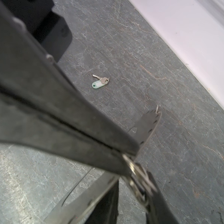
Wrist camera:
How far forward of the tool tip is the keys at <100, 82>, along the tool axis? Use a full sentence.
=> Along the gripper's pointing direction, the keys at <100, 82> lies ahead of the fingertips by 31.8 centimetres.
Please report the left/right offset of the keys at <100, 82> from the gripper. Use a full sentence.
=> Lining my fingers up with the keys at <100, 82> takes a sideways move of 8.9 centimetres to the left.
